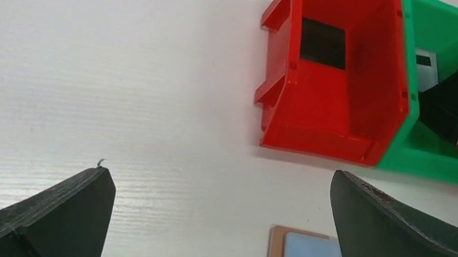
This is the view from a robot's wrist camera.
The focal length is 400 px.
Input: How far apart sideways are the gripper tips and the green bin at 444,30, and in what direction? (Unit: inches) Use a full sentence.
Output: The side-to-side move that centers the gripper on the green bin at 444,30 is 9.3 inches to the right.
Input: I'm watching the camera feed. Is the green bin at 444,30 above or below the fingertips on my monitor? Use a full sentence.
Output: In the 2D image, the green bin at 444,30 is above the fingertips.
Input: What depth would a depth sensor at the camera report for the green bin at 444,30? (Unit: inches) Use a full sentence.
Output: From the viewpoint of this photo, the green bin at 444,30 is 17.4 inches away.
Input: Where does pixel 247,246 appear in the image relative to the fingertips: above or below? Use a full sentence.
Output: In the image, pixel 247,246 is below the fingertips.
